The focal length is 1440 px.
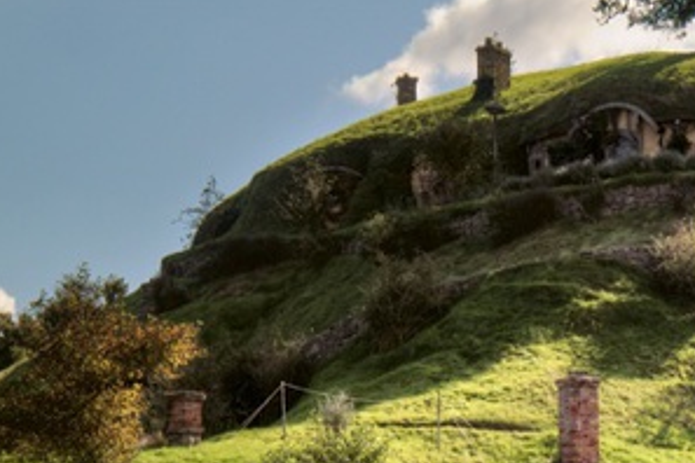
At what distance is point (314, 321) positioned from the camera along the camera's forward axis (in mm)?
56558

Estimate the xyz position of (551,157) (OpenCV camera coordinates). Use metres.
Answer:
(9.86, -3.58, 69.27)

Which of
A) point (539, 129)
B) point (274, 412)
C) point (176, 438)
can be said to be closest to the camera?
point (176, 438)

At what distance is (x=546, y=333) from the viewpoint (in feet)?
152

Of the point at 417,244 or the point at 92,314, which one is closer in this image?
the point at 92,314

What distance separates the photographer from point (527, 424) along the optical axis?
127ft

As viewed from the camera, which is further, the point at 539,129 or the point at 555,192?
the point at 539,129

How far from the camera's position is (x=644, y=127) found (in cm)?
6809

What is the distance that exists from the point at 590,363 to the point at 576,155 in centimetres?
2533

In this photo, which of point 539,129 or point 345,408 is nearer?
point 345,408

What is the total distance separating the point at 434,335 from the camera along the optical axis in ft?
157

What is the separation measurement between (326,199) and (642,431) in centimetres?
3417

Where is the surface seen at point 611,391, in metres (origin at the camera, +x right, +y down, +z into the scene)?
(7.86, 4.79, 42.31)

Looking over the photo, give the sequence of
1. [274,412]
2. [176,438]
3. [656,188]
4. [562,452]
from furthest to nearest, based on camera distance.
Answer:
[656,188]
[274,412]
[176,438]
[562,452]

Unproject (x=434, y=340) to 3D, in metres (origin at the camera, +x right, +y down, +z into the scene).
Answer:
(2.85, 3.59, 47.38)

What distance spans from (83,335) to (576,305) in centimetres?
1803

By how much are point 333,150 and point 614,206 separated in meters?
23.0

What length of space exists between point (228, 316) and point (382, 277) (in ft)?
37.1

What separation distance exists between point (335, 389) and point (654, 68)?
119 ft

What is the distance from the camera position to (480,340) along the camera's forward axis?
153ft

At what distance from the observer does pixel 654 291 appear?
4970 cm

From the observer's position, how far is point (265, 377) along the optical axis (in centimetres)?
4902

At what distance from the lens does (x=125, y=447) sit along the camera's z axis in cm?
3442
